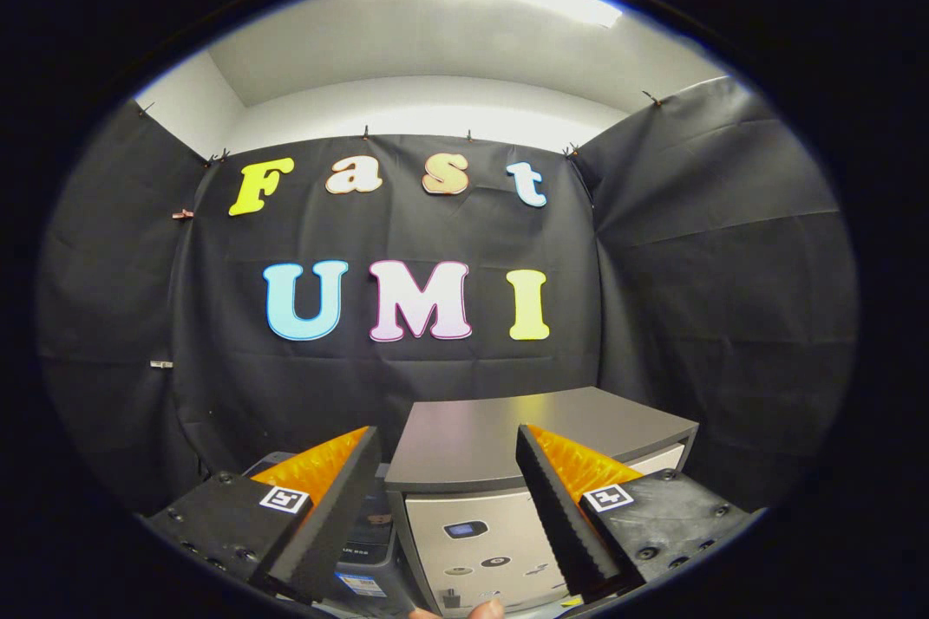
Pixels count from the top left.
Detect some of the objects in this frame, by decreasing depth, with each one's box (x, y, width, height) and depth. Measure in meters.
yellow letter I: [506, 270, 44, 70], 1.020 m
pink letter A: [370, 260, 102, 82], 0.989 m
yellow letter F: [229, 158, 65, 58], 0.886 m
blue letter U: [263, 260, 86, 81], 0.868 m
black curtain: [173, 135, 426, 336], 0.801 m
black electronic device: [444, 520, 44, 19], 0.192 m

